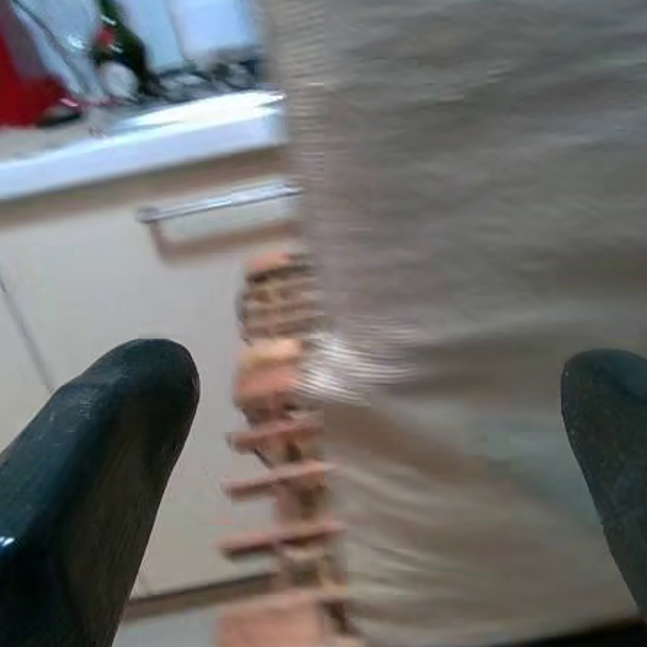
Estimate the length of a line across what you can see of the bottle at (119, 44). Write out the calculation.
Real size: about 7.9 cm
Edges: (92, 55), (138, 38)
Size in the image = sqrt((138 - 92)^2 + (55 - 38)^2) = 49 px
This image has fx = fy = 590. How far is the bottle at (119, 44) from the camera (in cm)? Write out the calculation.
Depth = focal length * real size / size in the image = 590 * 7.9 / 49 = 95.1 cm
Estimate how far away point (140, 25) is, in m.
0.93
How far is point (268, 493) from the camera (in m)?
0.37
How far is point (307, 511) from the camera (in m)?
0.34
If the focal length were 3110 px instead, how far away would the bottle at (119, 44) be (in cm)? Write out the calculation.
Depth = focal length * real size / size in the image = 3110 * 7.9 / 49 = 501.4 cm
